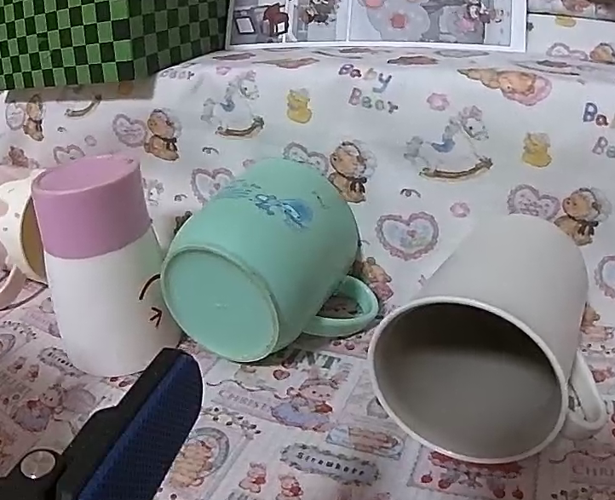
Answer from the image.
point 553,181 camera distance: 25.0cm.
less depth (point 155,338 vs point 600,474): Point 600,474.
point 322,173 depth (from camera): 30.2cm.
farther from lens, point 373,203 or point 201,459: Point 373,203.
